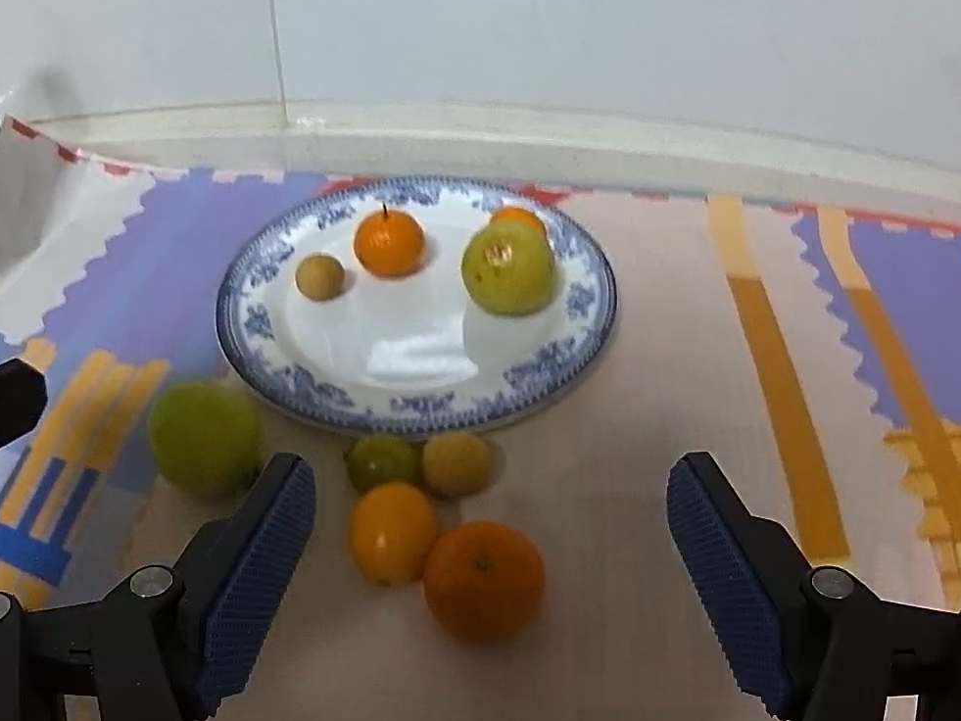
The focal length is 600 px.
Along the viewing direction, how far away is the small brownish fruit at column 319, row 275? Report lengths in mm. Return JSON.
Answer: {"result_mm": 323}
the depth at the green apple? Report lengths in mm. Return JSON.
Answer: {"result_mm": 298}
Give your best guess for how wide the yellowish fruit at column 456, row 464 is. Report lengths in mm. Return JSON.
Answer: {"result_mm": 30}
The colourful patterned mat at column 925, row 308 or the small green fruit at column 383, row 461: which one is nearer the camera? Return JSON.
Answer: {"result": "small green fruit"}
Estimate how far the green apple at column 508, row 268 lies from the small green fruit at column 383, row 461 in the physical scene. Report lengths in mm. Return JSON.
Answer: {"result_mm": 117}
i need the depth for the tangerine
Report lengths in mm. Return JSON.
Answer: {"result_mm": 334}
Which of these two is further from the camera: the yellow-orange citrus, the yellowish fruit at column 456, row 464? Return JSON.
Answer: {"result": "yellowish fruit"}
